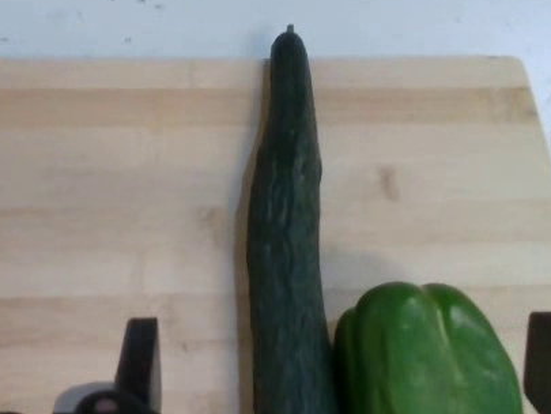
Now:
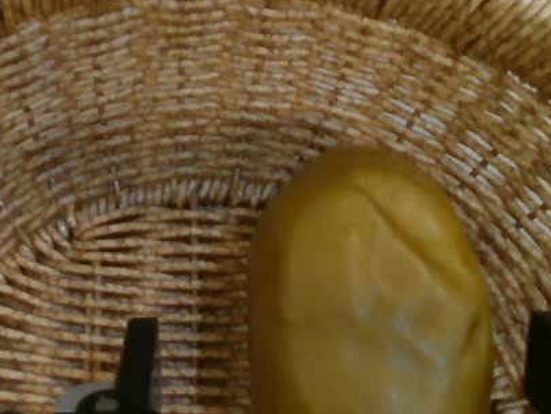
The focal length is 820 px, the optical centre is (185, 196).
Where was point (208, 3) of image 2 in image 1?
out of view
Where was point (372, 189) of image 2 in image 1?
out of view
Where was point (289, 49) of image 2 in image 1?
out of view
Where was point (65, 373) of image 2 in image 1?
out of view
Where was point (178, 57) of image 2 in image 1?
out of view
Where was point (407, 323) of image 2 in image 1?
out of view
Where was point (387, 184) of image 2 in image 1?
out of view
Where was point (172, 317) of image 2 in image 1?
out of view
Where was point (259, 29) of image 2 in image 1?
out of view
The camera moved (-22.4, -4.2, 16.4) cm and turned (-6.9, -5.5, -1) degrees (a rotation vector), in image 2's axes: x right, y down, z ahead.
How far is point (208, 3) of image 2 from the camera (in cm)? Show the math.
In image 1: out of view, so can't triangulate
Depth by eye ≈ 21.3 cm
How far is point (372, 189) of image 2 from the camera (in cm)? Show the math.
In image 1: out of view, so can't triangulate
Depth by eye ≈ 18.7 cm
